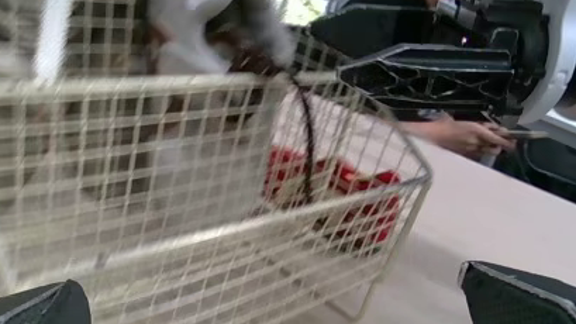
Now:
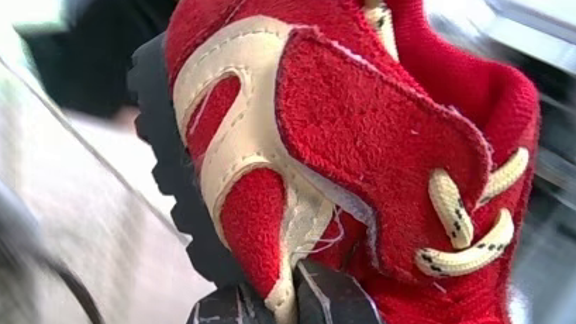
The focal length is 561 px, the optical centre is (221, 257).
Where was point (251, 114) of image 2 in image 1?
out of view
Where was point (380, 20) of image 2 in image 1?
out of view
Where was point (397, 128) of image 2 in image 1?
out of view
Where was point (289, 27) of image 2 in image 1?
out of view
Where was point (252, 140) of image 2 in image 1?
out of view
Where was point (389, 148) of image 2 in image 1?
out of view
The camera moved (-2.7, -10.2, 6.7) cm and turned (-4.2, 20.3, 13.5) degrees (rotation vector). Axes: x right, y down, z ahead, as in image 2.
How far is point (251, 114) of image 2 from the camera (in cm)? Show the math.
Same point in image 1: out of view, so can't triangulate
Depth ≈ 9.0 cm
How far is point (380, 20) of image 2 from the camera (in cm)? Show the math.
Same point in image 1: out of view, so can't triangulate
Depth ≈ 9.7 cm
